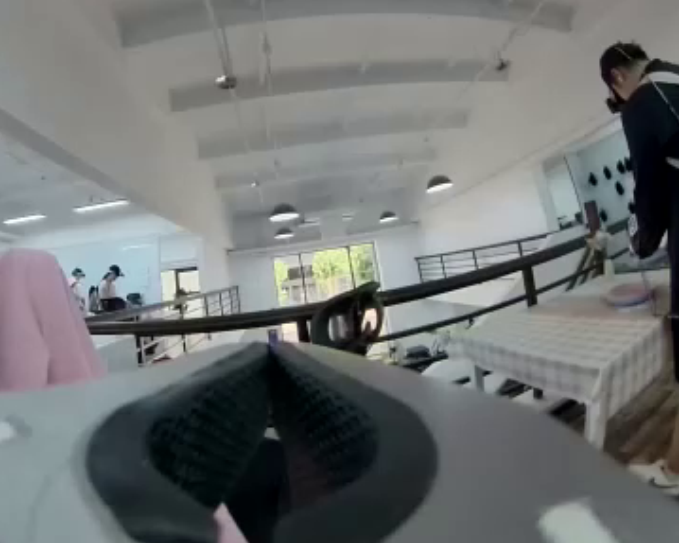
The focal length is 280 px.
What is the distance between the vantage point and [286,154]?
5594mm

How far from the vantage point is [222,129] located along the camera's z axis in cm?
425.6

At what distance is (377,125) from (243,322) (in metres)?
5.16

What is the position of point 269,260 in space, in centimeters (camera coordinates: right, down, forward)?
(-195.9, -28.2, 797.5)

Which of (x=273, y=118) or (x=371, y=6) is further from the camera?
(x=273, y=118)

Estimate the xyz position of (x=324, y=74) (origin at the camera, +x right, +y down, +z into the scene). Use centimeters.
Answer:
(-10.1, -282.6, 352.5)

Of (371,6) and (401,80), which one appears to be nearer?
(371,6)

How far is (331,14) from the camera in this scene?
84.72 inches

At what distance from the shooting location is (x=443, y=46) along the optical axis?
133.14 inches

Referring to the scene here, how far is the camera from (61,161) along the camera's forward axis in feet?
4.50

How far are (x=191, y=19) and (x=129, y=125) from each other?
4.352 feet

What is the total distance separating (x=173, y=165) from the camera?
358.1 cm

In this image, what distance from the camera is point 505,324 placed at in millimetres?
1472

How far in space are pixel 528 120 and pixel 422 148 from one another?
8.722 feet

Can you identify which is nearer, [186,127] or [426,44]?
[426,44]

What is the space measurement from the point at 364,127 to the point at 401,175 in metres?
2.73

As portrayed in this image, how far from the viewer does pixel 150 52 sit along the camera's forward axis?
2064mm

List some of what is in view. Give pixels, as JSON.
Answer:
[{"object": "pink clothing", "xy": [33, 318]}]
